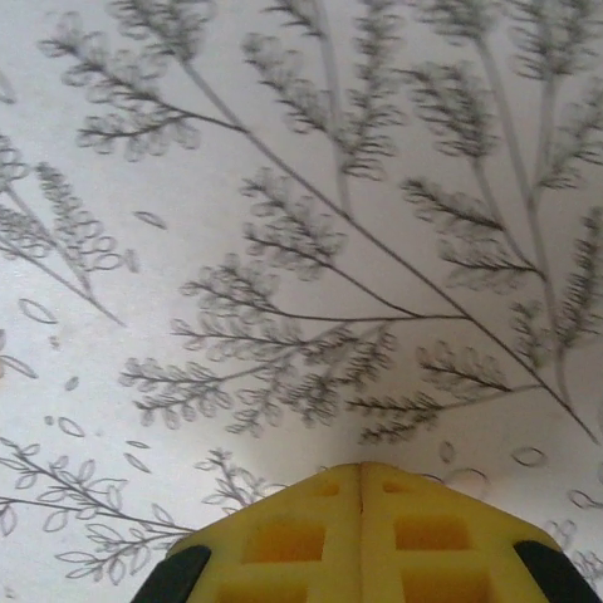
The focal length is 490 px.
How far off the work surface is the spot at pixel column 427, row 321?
0.0 cm
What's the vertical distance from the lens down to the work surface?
8.0 cm
